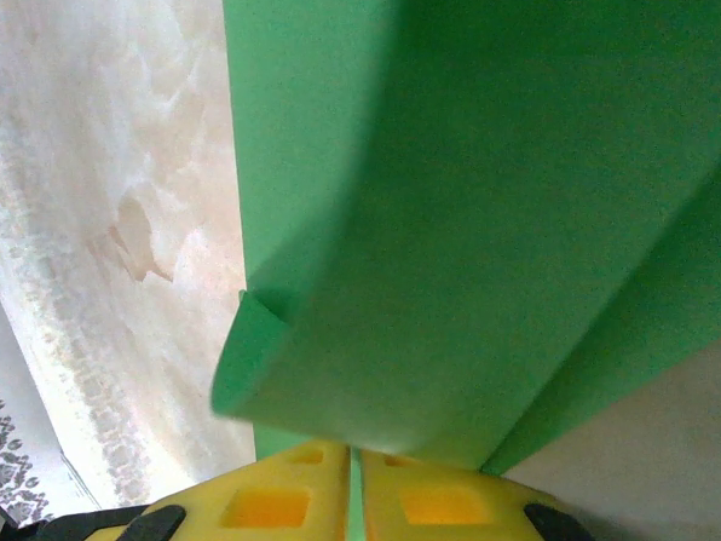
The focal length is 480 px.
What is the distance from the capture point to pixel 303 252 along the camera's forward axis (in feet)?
0.279

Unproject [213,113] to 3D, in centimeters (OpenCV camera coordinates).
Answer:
(-2.9, -3.1, 9.4)

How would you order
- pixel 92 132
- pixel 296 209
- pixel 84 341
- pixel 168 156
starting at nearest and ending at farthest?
1. pixel 296 209
2. pixel 168 156
3. pixel 92 132
4. pixel 84 341

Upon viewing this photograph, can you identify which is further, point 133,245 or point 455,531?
point 133,245

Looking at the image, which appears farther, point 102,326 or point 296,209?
point 102,326

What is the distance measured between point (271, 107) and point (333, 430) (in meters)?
0.054

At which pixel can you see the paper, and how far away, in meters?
[492,188], 0.052 meters

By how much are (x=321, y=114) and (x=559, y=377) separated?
0.048 meters

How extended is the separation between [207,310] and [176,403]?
0.068 meters

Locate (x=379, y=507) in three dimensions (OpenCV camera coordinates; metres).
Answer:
(0.003, 0.033, 0.065)

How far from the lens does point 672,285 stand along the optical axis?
46 millimetres

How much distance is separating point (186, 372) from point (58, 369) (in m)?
0.299

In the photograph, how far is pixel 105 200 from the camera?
0.518ft

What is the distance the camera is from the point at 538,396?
0.203 ft

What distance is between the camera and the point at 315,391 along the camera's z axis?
0.071m

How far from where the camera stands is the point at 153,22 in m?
0.099

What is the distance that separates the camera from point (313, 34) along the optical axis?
0.215 feet

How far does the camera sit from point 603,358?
5.4 cm
